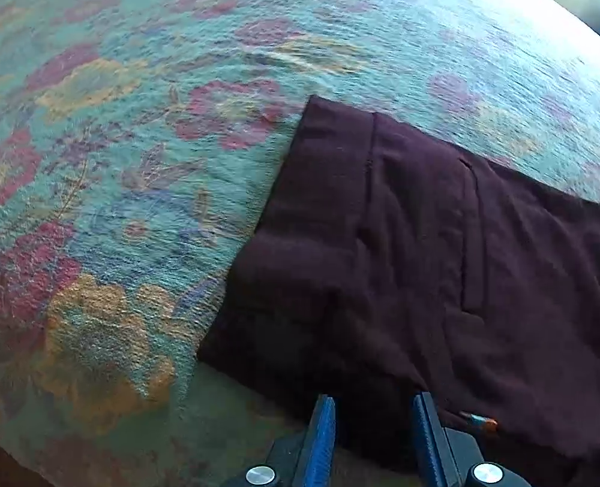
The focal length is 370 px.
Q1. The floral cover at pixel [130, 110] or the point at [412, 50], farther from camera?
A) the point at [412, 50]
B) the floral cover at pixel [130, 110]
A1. A)

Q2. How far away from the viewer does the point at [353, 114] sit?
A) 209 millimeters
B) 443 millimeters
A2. A)

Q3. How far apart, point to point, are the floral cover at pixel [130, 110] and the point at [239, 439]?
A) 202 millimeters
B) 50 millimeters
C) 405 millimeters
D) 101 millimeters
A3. A)

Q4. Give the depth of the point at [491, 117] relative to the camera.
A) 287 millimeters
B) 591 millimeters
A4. A)

